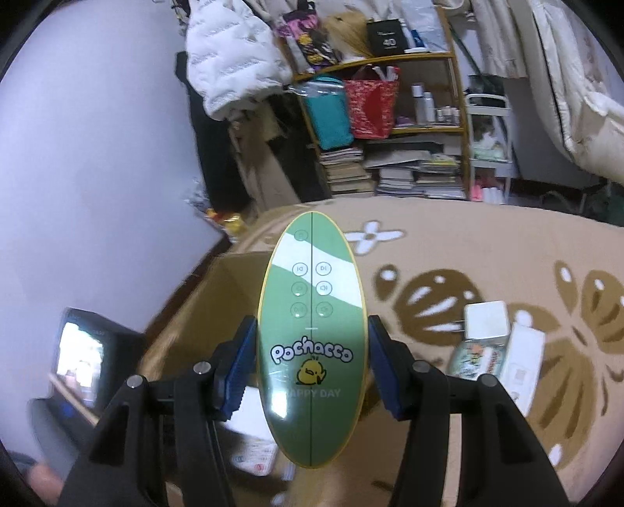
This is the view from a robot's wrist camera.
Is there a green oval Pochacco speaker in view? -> yes
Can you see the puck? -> no
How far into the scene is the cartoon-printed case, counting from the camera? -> 18.0 cm
